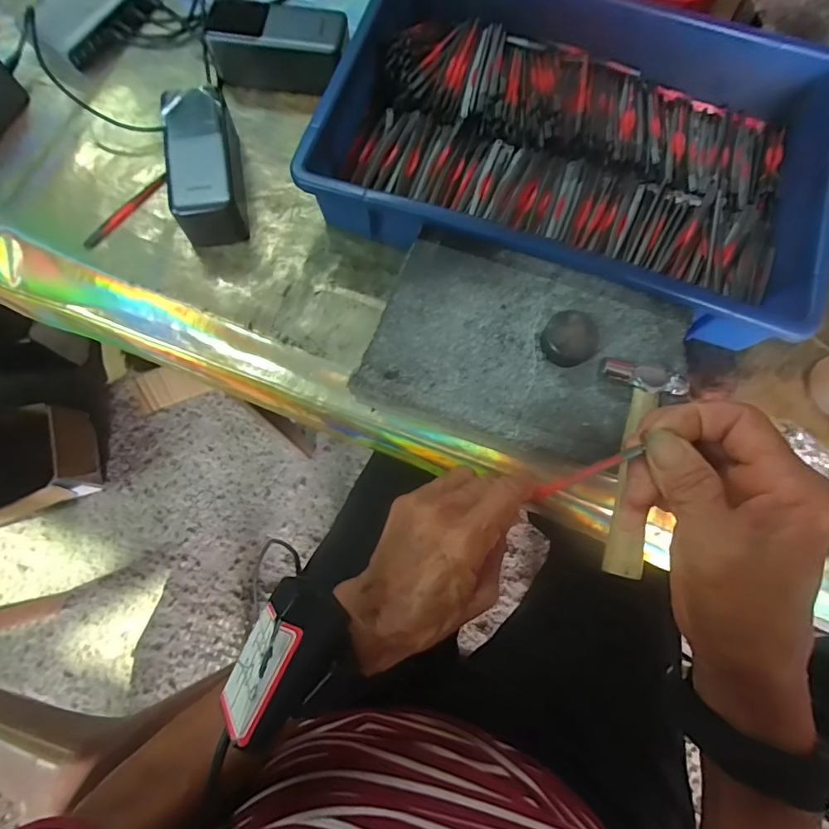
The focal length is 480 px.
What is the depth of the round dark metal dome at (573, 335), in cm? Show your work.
Edges: (538, 338), (599, 338)
Physical size: about 4.6 cm
Size in pixels = 599 - 538 = 61 px
Distance = focal length * physical size / size in pixels = 480 * 4.6 / 61 = 36.2 cm
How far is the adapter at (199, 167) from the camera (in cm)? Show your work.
Edges: (195, 88), (211, 246)
Physical size: about 14.2 cm
Size in pixels = sqrt((211 - 195)^2 + (246 - 88)^2) = 159 px
Distance = focal length * physical size / size in pixels = 480 * 14.2 / 159 = 42.9 cm
